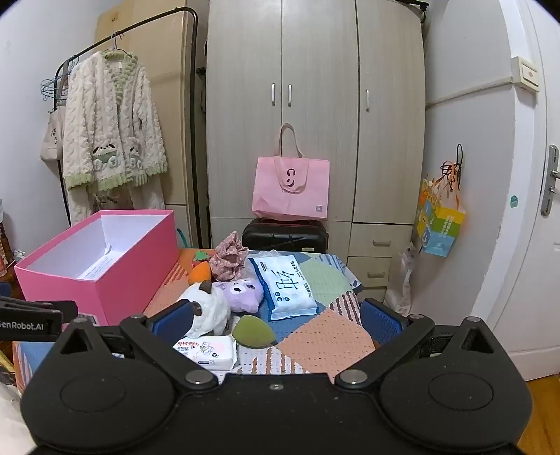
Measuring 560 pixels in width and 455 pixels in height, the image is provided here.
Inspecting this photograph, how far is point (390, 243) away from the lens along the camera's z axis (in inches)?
50.74

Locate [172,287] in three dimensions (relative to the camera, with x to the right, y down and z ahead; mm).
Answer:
(-189, 81, 448)

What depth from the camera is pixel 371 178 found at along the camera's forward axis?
115.7 centimetres

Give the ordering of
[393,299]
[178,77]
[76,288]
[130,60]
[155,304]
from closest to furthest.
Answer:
[76,288], [155,304], [130,60], [178,77], [393,299]

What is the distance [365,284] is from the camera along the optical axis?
4.578ft

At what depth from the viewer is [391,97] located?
99.3cm

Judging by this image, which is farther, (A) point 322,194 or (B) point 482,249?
(A) point 322,194

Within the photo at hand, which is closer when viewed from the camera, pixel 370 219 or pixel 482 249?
pixel 482 249

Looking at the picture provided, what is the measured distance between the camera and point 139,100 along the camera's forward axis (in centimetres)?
99.4

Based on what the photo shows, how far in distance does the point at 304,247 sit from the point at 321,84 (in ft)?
2.411

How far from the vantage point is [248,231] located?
43.12 inches

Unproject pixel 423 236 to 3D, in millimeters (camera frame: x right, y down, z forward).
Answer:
(575, -26, 902)

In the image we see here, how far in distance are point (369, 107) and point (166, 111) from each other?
1.022 metres

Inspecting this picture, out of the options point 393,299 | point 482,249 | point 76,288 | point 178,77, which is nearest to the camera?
point 76,288

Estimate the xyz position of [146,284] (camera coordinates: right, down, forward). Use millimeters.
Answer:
(-212, 68, 391)

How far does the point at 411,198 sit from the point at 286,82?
2.698ft

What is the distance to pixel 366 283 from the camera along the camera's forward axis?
4.578 ft

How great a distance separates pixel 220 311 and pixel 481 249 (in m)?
0.799

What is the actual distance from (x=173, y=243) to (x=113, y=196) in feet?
3.766

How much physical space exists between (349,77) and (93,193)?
123.1 centimetres

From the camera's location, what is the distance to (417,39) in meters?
0.840

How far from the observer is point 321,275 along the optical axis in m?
0.503

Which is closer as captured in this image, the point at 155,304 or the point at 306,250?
the point at 155,304
